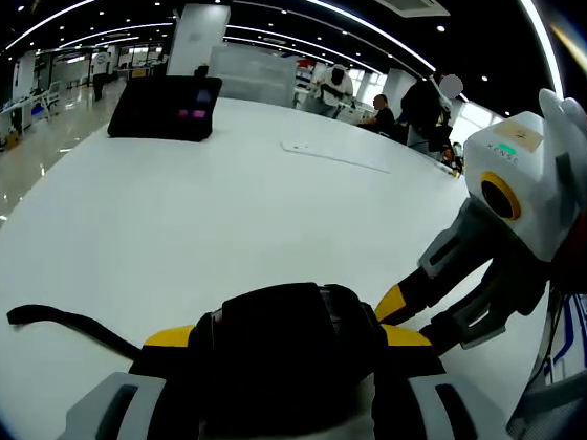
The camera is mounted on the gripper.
depth at pixel (317, 57): 4998mm
pixel (317, 57) distance from pixel (462, 113): 4389mm
pixel (162, 279) or pixel (112, 138) nearer camera: pixel (162, 279)
pixel (352, 195) / pixel (162, 279) distance: 314mm
pixel (235, 55) / pixel (338, 211) distance: 1041mm
pixel (462, 113) depth (from camera): 4284mm
